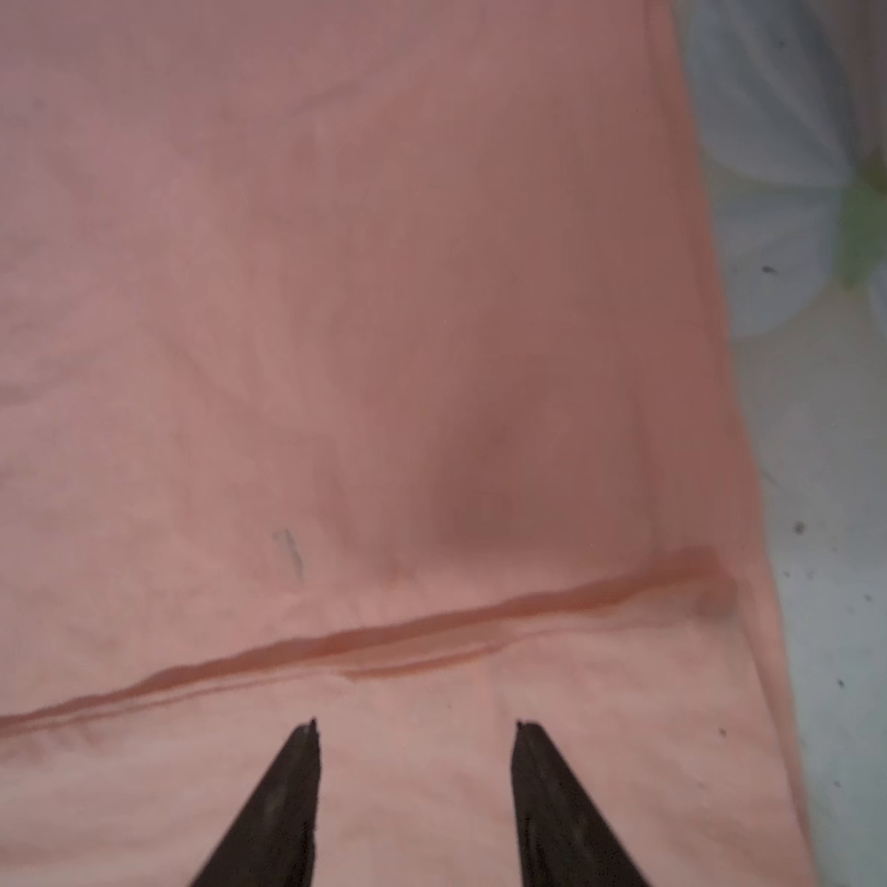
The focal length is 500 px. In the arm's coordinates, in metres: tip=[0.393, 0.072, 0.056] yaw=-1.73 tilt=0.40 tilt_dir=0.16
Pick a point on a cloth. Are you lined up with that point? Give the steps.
Cloth: pixel (225, 364)
Where the gripper would land: (433, 647)
Offset right in the picture ≈ -0.056 m
Offset up in the picture ≈ 0.071 m
Picture right, in the arm's axes = (cos(yaw), sin(yaw)) = (cos(-1.73), sin(-1.73)) = (-0.159, -0.987)
Picture up, in the arm's axes = (-sin(yaw), cos(yaw)) = (0.987, -0.159)
Move = offset right × picture right + offset up × picture up = -0.056 × (-0.159, -0.987) + 0.071 × (0.987, -0.159) = (0.079, 0.044) m
Target = tip + move = (0.393, 0.072) + (0.079, 0.044) = (0.472, 0.116) m
Length of the move = √(0.079² + 0.044²) = 0.090 m
Lined up (within 0.02 m)? 0.090 ≥ 0.02, so no
